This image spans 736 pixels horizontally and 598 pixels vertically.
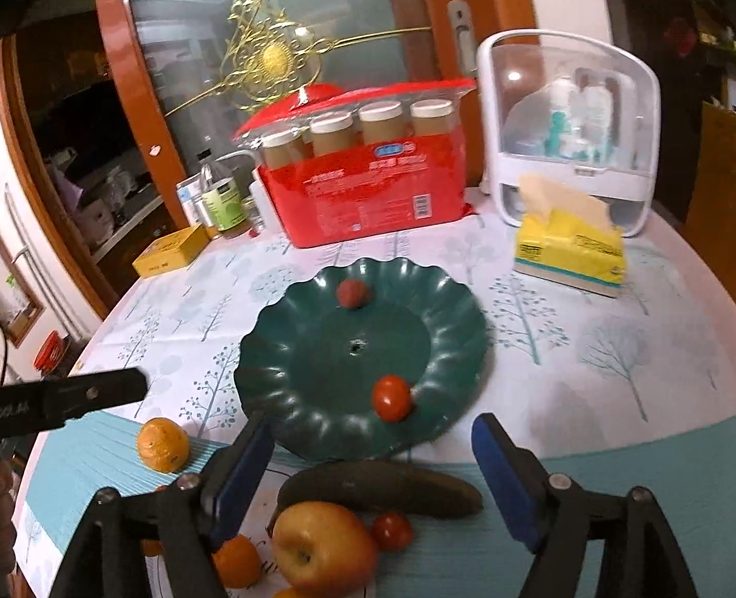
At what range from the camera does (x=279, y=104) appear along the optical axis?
1.208 ft

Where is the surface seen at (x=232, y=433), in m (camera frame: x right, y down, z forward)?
(-0.129, 0.124, 0.258)

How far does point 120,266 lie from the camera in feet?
3.79

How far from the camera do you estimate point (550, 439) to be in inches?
7.63

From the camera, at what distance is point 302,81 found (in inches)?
19.54

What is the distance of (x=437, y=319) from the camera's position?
0.996 feet

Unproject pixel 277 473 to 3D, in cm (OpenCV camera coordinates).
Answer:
(-7.5, 14.0, 22.1)

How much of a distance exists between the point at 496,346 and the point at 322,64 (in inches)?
22.42

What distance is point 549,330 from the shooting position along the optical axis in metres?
0.27

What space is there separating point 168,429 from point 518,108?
57.0 cm

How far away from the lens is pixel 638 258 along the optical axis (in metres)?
0.32

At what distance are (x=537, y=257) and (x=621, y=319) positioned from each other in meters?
0.12

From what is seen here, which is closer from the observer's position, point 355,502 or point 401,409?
point 355,502

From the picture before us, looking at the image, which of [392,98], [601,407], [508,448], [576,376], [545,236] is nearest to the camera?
[508,448]

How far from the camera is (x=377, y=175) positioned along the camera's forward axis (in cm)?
40.2

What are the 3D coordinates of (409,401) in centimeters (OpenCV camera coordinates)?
(3.0, 7.5, 22.2)

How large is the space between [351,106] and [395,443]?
38.8cm

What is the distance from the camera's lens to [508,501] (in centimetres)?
6.9

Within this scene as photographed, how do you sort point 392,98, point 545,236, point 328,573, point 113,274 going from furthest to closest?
point 113,274 → point 392,98 → point 545,236 → point 328,573

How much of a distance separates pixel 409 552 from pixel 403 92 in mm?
473

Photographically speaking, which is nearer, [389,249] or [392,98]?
[392,98]

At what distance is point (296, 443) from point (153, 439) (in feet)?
0.46

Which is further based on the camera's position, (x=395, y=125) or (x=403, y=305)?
(x=395, y=125)
